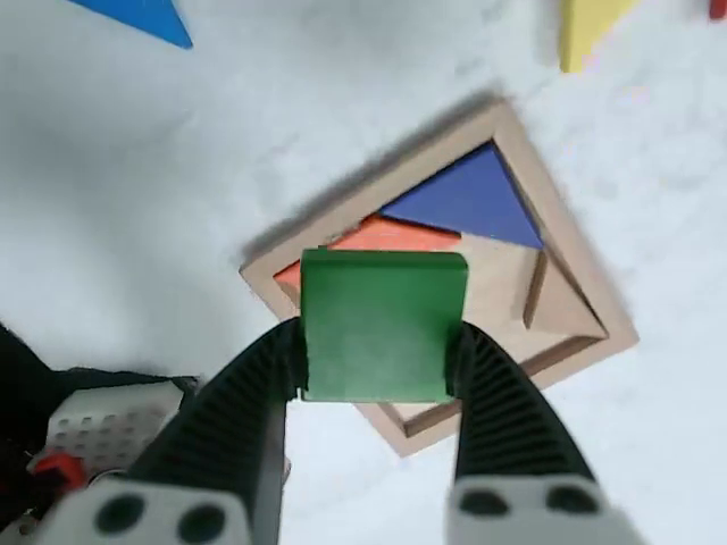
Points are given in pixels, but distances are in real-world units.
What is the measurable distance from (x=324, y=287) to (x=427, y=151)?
0.09 m

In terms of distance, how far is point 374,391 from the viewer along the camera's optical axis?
129 mm

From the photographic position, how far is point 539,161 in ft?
0.62

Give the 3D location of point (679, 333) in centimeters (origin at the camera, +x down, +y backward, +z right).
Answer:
(3.0, -22.9, 14.3)

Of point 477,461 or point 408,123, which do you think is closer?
point 477,461

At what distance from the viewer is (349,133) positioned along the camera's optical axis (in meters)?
0.19

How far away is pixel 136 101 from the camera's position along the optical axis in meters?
0.19

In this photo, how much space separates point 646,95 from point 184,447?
0.19 meters

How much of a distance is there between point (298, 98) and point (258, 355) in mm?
110

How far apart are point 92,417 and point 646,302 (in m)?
0.24

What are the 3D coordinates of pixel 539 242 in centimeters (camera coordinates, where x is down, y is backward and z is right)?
(-0.9, -20.0, 7.1)

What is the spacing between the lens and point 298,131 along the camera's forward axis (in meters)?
0.19

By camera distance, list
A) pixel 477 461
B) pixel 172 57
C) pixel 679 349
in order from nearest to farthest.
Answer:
pixel 477 461 → pixel 172 57 → pixel 679 349

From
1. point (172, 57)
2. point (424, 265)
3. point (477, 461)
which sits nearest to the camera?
point (477, 461)

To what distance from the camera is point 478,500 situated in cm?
7.3

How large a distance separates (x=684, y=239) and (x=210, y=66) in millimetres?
196

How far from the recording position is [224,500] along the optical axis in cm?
7.4

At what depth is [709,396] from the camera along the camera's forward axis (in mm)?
244

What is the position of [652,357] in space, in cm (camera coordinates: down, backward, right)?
(4.2, -23.4, 13.4)

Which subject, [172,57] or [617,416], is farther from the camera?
[617,416]

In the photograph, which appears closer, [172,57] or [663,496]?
[172,57]

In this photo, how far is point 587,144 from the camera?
0.640ft

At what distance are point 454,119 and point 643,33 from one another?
0.229 feet
